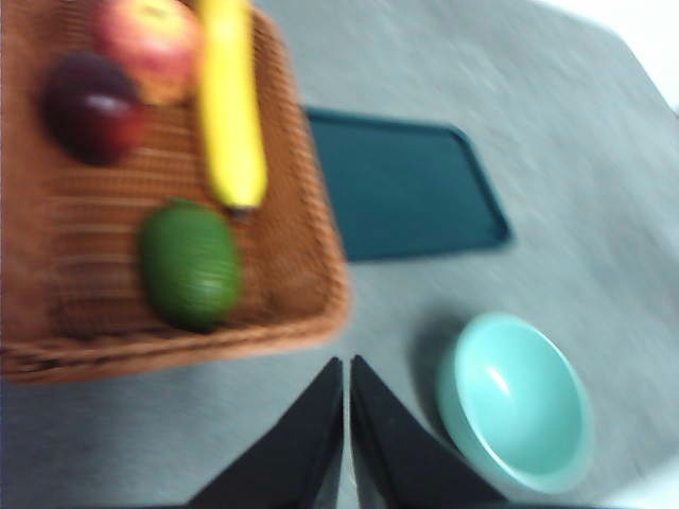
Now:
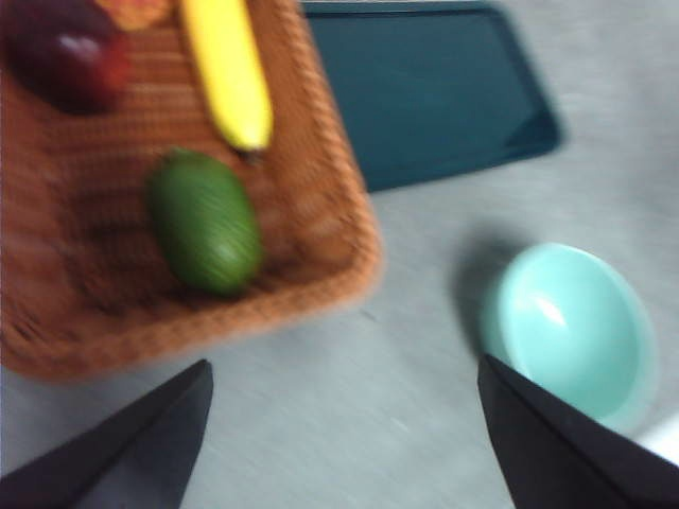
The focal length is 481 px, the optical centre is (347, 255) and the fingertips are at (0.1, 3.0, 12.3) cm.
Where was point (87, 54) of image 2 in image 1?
[110, 111]
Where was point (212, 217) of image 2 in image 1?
[200, 254]
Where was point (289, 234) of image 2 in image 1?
[264, 289]
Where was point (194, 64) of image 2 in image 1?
[201, 138]
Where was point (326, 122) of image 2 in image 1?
[312, 191]
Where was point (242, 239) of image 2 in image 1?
[224, 277]
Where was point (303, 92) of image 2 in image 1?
[294, 166]
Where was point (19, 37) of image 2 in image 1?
[59, 92]
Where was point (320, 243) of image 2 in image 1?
[294, 295]
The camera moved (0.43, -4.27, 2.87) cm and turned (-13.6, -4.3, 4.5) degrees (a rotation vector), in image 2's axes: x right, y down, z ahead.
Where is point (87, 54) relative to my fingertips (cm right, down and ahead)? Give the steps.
Match in image 1: (110, 111)
Lens distortion: small
Corrected for the turn = (110, 111) rotated by (13.6, 4.3, -4.5) degrees = (117, 3)
Disparity in y = 3 − 54 = -51 px
Pixels from centre = 3 − 255 = -252 px
Depth = (focal length × move down − pixels from centre × move ahead) ÷ disparity = (481 × (-4.27) − (-252) × 2.87) ÷ (-51) = (-2053.87 − (-723.24)) ÷ (-51) = -1330.63 ÷ (-51) = 26.1 cm
Right of the camera ≈ -14.0 cm
Down from the camera ≈ -10.8 cm
Offset = (right, down, depth) − fingertips = (-14.0, -10.8, 26.1) − (0.1, 3.0, 12.3) = (-14.1, -13.8, 13.8) cm
Between the fingers? no
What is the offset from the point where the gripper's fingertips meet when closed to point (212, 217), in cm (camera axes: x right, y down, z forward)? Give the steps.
Match in image 1: (200, 254)
Lens distortion: small
Corrected for the turn = (200, 254) rotated by (13.6, 4.3, -4.5) degrees = (231, 149)
Disparity in y = 149 − 217 = -68 px
Pixels from centre = 149 − 255 = -106 px
Depth = (focal length × move down − pixels from centre × move ahead) ÷ disparity = (481 × (-4.27) − (-106) × 2.87) ÷ (-68) = (-2053.87 − (-304.22)) ÷ (-68) = -1749.65 ÷ (-68) = 25.7 cm
Right of the camera = (x − centre x) × depth ÷ focal length = (212 − 347) × 25.7 ÷ 481 = -7.2 cm
Down from the camera = (y − centre y) × depth ÷ focal length = (217 − 255) × 25.7 ÷ 481 = -2.0 cm
Offset = (right, down, depth) − fingertips = (-7.2, -2.0, 25.7) − (0.1, 3.0, 12.3) = (-7.3, -5.0, 13.4) cm
Between the fingers? no
